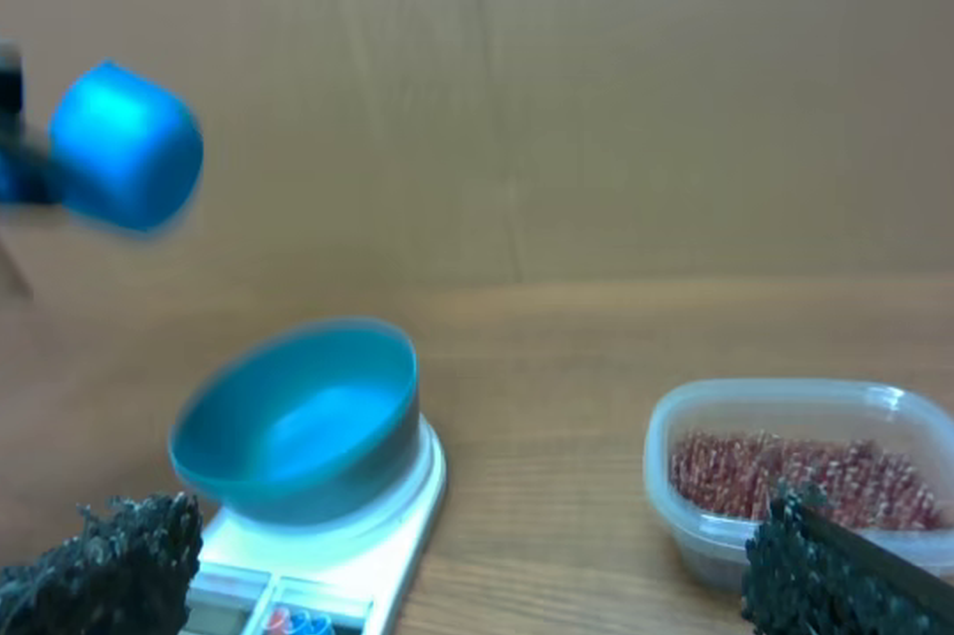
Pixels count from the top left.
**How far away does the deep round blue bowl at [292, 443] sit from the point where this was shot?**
I'd say 43.8 cm.

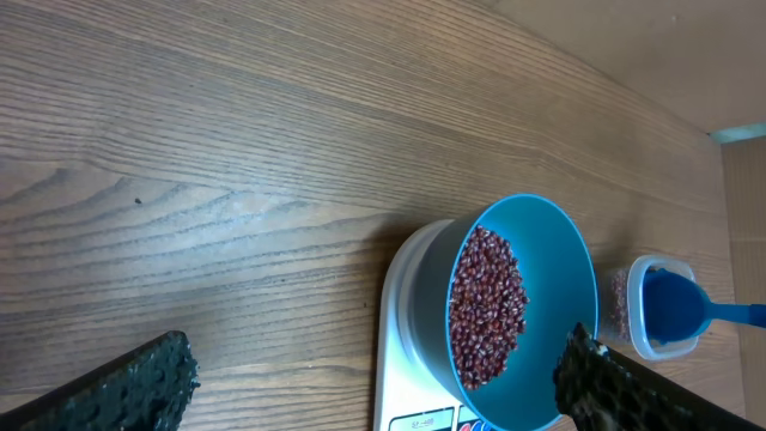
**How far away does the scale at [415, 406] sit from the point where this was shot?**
I'd say 31.1 cm.

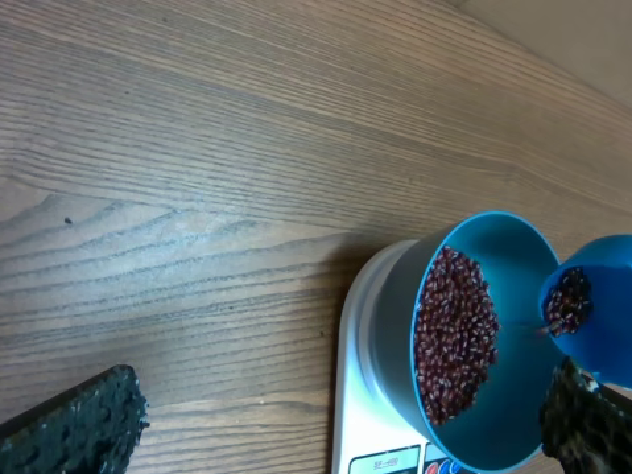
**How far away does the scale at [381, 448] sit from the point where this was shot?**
I'd say 31.5 cm.

